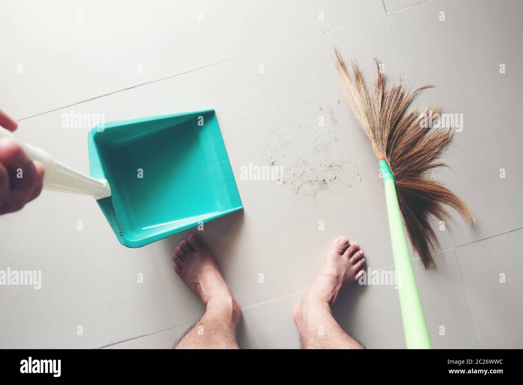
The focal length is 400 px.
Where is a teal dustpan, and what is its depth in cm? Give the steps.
Pixel: (162, 174)
Edge pixels: (92, 176), (231, 172)
Apparent size = √((231 − 92)² + (176 − 172)²) = 139 px
Physical size ≈ 29.9 cm
Depth = focal length × physical size / apparent size = 400 × 29.9 / 139 = 86.0 cm
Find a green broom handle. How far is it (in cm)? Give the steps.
Pixel: (404, 269)
Edge pixels: (384, 159), (418, 348)
Apparent size = √((418 − 384)² + (348 − 159)²) = 192 px
Physical size ≈ 33.2 cm
Depth = focal length × physical size / apparent size = 400 × 33.2 / 192 = 69.2 cm
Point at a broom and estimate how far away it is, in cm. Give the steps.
Pixel: (405, 181)
Edge pixels: (376, 59), (430, 346)
Apparent size = √((430 − 376)² + (346 − 59)²) = 292 px
Physical size ≈ 63.4 cm
Depth = focal length × physical size / apparent size = 400 × 63.4 / 292 = 86.8 cm
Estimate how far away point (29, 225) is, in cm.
92.1
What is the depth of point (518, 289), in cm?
88.0
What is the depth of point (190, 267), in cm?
88.8
